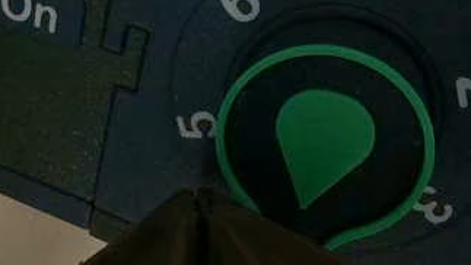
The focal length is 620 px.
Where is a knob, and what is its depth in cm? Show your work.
Pixel: (324, 144)
Edge pixels: (230, 90), (425, 188)
Size in pixels = √((425 − 230)² + (188 − 90)²) = 218 px
Real size ≈ 4.0 cm
Depth = focal length × real size / size in pixels = 620 × 4.0 / 218 = 11.4 cm
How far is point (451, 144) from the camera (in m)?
0.129
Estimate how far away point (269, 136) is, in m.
0.121
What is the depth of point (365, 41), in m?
0.117
